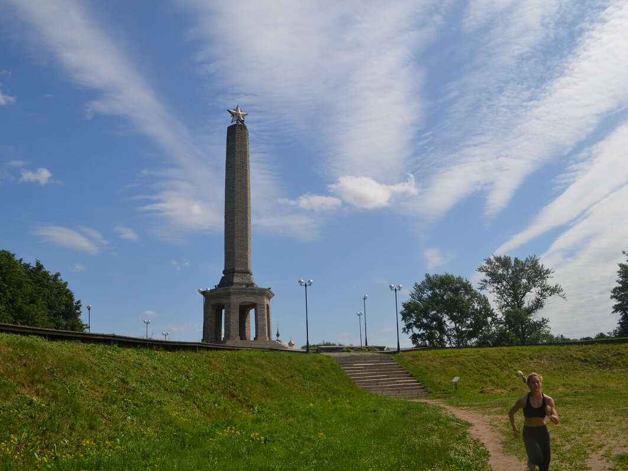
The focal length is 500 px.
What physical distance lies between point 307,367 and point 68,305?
3571 centimetres

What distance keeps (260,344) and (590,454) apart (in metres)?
33.0

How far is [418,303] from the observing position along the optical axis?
69937mm

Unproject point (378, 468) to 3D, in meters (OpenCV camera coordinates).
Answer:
(1.32, 4.82, 10.45)

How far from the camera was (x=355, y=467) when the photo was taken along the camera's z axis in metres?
10.4

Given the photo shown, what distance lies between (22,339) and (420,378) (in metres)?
26.1

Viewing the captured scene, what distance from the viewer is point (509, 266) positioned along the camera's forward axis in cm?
7066

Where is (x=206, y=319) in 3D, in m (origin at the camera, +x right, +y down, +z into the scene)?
(-9.96, 7.73, 46.20)

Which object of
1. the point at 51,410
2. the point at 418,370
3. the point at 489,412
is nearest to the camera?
the point at 51,410

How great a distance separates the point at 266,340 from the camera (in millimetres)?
43982

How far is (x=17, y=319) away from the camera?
4263 centimetres

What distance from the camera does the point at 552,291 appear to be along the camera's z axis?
227ft

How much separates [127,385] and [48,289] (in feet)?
144

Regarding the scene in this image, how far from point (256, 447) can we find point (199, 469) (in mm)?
2373

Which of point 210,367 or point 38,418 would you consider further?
point 210,367

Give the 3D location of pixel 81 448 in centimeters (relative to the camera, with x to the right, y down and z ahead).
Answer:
(-479, 439, 1020)

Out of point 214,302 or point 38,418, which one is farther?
point 214,302

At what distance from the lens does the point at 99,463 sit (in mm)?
9397

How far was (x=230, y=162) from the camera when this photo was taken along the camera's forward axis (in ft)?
157

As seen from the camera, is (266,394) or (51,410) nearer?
(51,410)

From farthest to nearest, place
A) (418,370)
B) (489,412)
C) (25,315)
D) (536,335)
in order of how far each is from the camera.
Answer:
(536,335) > (25,315) > (418,370) > (489,412)

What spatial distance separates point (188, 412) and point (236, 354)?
37.4ft

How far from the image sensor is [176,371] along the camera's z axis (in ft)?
62.1
